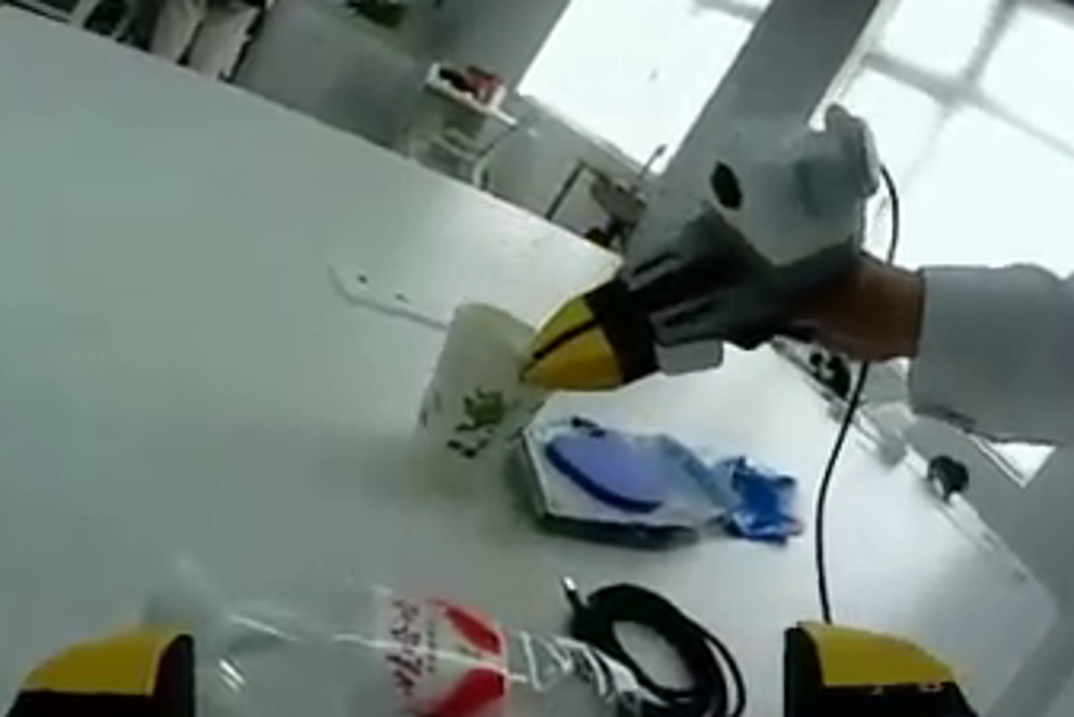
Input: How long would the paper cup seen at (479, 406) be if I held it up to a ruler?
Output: 8.7 centimeters.
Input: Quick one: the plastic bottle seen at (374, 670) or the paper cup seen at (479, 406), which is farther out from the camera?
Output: The paper cup.
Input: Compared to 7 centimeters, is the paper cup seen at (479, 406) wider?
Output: No.
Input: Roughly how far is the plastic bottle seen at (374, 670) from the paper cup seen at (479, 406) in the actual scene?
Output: 18.1 centimeters.
